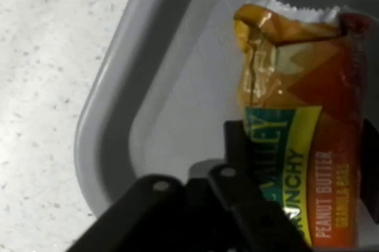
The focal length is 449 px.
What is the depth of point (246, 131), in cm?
15.3
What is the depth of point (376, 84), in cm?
18.8
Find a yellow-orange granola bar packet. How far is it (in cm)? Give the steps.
Location: (304, 74)
Opposite edges: (243, 122), (360, 130)
Size in pixels = sqrt((360 - 243)^2 + (130 - 122)^2) = 117 px
Physical size: about 3.8 cm
Depth = focal length * physical size / size in pixels = 449 * 3.8 / 117 = 14.6 cm
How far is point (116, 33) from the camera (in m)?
0.17
